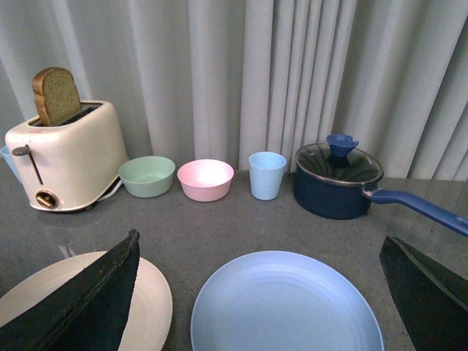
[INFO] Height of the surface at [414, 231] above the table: 0.00 m
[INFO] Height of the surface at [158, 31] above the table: 0.30 m
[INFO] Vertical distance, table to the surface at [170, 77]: 0.21 m
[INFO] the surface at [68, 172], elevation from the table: 0.09 m
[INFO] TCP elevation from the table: 0.28 m
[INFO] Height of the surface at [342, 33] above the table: 0.31 m
